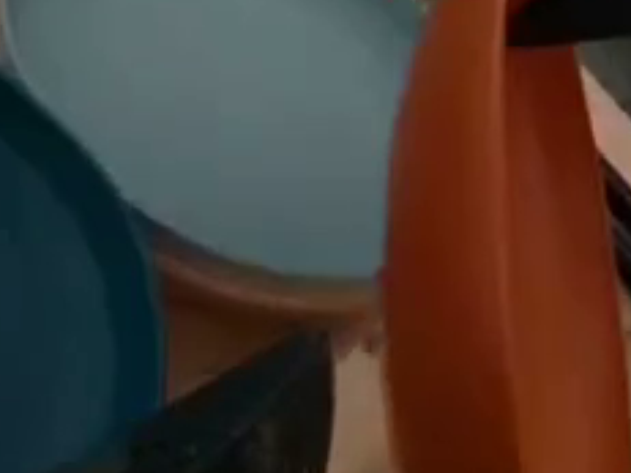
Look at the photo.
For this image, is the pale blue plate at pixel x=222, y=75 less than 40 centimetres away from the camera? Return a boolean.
True
